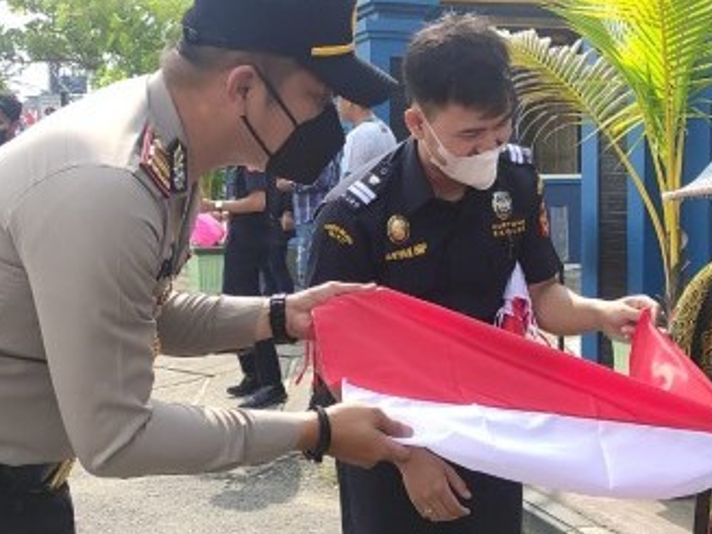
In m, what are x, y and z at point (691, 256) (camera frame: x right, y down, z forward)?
(1.71, -0.06, 5.76)

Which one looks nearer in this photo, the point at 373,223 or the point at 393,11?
the point at 373,223

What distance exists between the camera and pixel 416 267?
2.69 meters

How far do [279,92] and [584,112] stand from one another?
12.7ft

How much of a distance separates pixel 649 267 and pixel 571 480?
396 centimetres

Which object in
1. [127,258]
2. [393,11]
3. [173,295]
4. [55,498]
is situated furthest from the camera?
[393,11]

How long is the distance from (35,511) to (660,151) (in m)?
3.75

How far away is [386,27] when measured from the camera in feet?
28.3

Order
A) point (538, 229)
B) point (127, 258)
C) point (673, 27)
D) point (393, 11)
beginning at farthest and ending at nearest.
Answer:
point (393, 11) → point (673, 27) → point (538, 229) → point (127, 258)

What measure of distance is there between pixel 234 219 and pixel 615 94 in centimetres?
274

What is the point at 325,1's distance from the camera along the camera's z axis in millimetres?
1880

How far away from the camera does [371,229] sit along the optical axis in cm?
266

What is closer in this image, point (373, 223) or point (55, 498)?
point (55, 498)

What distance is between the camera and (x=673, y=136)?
498 cm

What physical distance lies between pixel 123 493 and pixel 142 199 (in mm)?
4332

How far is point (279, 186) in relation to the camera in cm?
729

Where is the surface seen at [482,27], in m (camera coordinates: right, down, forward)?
(0.29, -0.54, 2.56)

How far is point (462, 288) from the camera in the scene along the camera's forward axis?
275cm

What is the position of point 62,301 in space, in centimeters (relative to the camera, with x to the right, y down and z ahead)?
(-42, 5, 164)

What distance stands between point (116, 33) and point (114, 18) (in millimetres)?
413

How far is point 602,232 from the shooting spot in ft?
21.1

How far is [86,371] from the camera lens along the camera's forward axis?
5.47 feet

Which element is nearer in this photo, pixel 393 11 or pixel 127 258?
pixel 127 258
